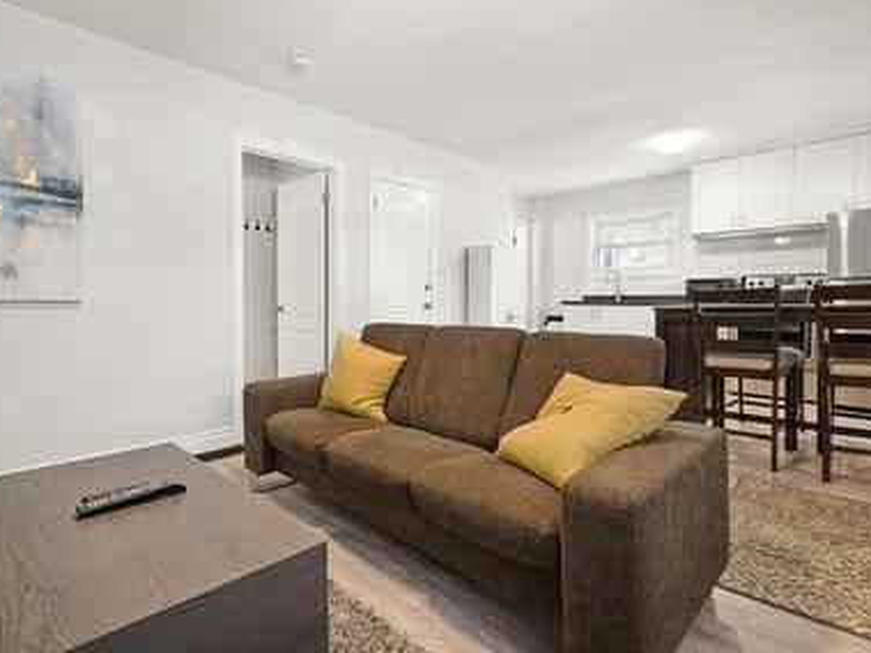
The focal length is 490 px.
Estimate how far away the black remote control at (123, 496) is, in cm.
130.7
